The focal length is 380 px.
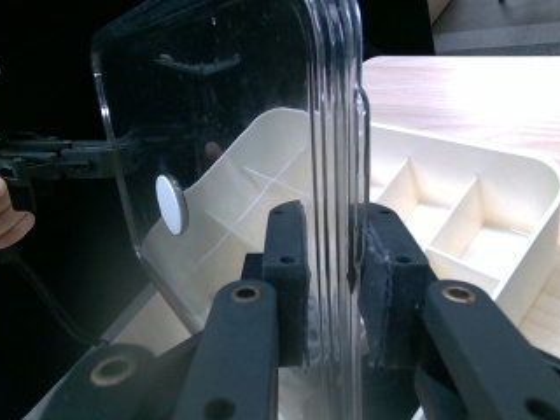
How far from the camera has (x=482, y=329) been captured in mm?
60

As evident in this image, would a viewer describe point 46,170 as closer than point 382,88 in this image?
Yes

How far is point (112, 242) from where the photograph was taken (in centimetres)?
119.8

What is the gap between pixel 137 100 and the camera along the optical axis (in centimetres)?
27.1

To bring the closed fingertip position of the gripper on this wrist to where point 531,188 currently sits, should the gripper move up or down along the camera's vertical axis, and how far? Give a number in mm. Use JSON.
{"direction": "up", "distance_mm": 21}

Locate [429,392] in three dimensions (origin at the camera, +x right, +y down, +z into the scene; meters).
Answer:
(0.027, 0.033, 0.067)

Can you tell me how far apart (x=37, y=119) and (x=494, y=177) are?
3.553ft

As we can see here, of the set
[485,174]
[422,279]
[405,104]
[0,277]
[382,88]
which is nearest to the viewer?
[422,279]

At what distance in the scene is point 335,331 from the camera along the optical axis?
0.310 ft

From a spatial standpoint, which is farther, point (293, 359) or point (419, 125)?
point (419, 125)

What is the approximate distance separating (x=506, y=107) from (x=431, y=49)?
1.037 m

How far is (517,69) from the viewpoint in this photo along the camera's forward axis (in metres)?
0.364

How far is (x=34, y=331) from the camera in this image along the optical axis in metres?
1.141

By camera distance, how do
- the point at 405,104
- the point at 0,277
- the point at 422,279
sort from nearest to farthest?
the point at 422,279 → the point at 405,104 → the point at 0,277

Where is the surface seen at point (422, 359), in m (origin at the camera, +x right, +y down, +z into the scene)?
(0.028, 0.030, 0.074)

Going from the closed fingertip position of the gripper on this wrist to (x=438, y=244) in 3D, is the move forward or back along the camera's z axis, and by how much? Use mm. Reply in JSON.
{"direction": "forward", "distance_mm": 134}

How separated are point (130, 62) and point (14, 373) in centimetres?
125.3

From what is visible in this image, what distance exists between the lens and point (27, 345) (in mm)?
1140

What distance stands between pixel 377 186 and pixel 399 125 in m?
0.092

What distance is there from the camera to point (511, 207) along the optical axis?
24.5 cm

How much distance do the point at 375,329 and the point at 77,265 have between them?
124.4 centimetres

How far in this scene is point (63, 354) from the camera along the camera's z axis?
48.05 inches

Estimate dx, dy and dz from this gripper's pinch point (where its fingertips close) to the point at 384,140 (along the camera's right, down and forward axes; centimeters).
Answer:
(7.0, -6.3, 18.8)

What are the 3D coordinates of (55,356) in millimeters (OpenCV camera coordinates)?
(-699, 456, 1202)

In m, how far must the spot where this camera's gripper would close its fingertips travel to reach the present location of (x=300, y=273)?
0.036

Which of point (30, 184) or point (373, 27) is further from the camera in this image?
point (373, 27)

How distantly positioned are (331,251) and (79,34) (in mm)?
1141
